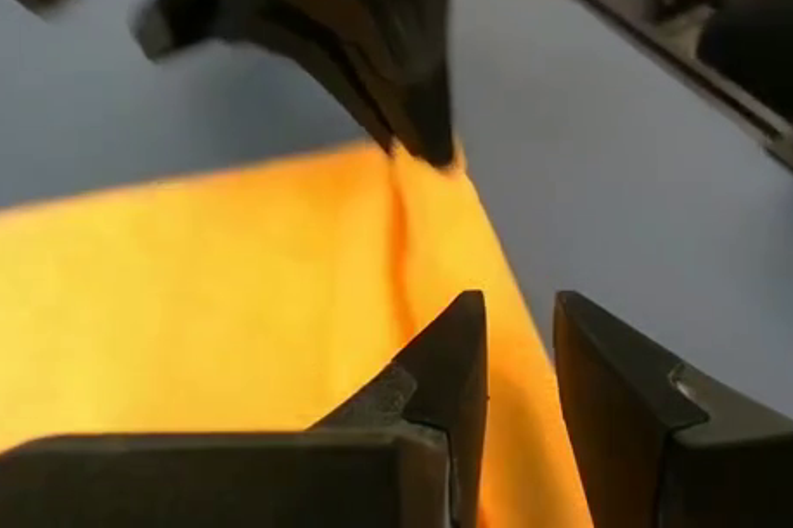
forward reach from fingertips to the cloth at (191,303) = 58 mm.
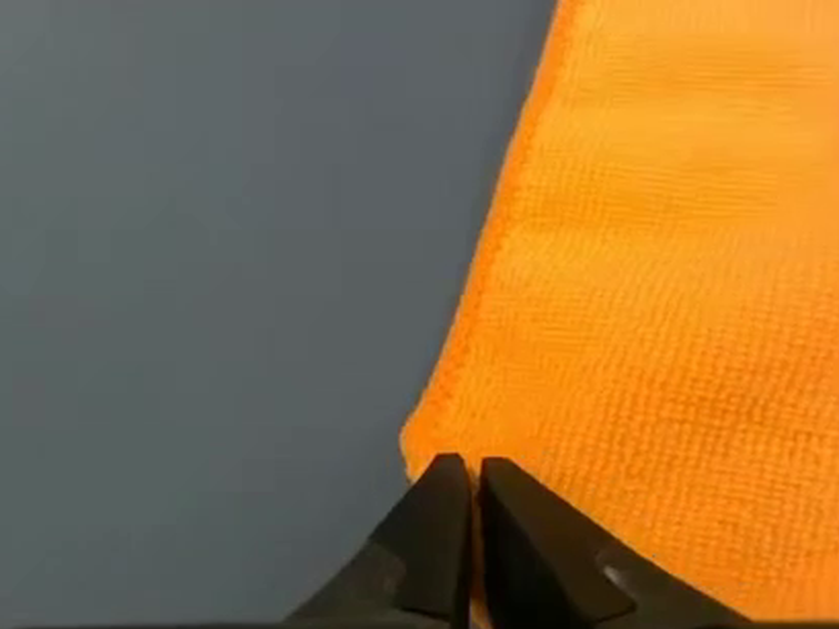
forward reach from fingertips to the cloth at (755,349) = 24 mm.
